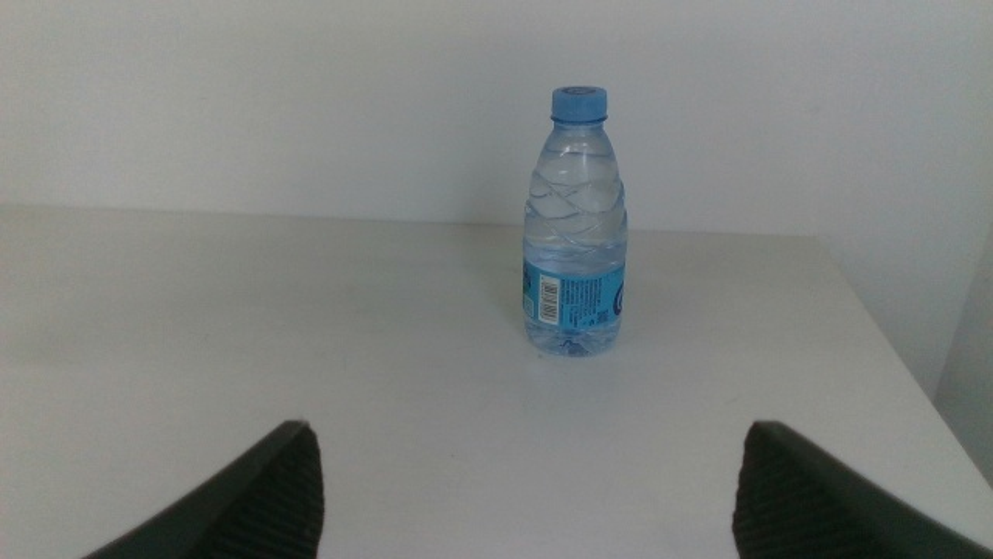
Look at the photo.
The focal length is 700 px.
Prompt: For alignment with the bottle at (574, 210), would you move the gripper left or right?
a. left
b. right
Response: b

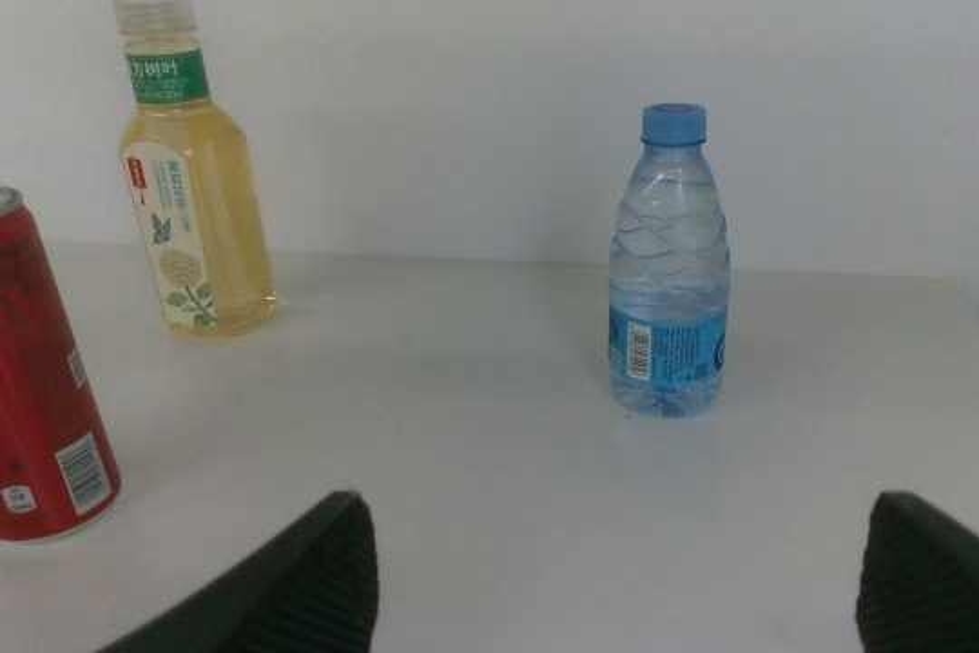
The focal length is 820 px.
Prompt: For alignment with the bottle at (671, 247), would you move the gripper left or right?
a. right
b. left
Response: a

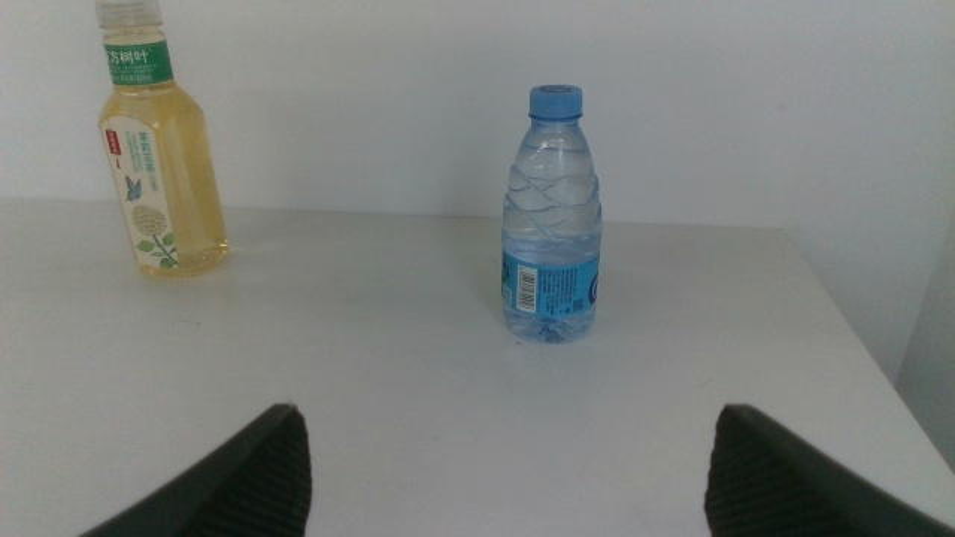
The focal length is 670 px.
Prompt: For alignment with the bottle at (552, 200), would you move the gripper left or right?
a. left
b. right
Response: b

